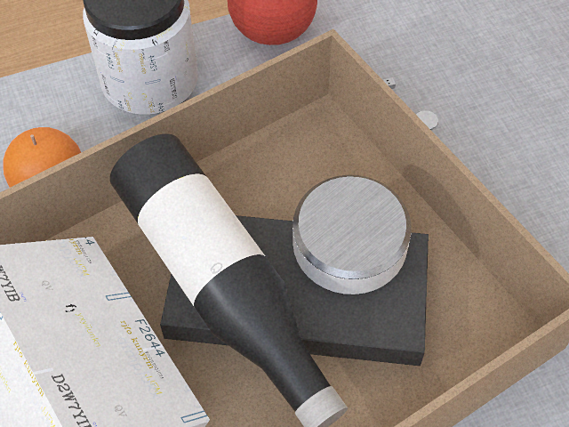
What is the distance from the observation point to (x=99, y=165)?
664 mm

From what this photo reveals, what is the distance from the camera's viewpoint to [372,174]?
0.727 m

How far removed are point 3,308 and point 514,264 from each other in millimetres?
355

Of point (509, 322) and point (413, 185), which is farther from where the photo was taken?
point (413, 185)

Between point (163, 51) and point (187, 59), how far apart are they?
37 millimetres

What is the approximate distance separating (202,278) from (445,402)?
0.175 m

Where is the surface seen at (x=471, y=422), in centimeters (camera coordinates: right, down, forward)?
(13.1, 14.6, 61.4)

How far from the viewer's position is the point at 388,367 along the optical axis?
24.92 inches

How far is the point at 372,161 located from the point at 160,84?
0.619 feet

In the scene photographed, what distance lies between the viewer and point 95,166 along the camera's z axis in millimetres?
662

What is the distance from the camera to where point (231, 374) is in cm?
63.0

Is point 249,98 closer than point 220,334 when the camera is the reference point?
No

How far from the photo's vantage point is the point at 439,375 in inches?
24.79

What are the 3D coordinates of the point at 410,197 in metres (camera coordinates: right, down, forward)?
(0.102, -0.013, 0.714)

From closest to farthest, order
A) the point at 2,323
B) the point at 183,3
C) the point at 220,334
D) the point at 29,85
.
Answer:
the point at 2,323
the point at 220,334
the point at 183,3
the point at 29,85

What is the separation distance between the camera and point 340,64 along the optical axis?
0.727 m

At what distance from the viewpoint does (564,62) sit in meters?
0.798

